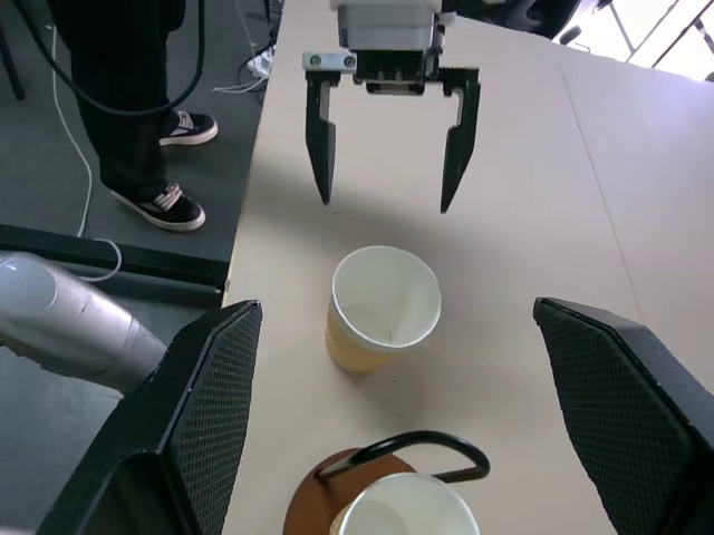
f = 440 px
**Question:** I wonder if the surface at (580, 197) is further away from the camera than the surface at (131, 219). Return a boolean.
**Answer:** False

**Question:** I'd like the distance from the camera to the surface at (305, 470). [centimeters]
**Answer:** 29.2 centimetres.

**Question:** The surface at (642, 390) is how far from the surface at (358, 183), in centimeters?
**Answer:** 37.3 centimetres.

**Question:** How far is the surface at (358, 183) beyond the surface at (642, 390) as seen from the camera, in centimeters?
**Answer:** 35.8 centimetres.

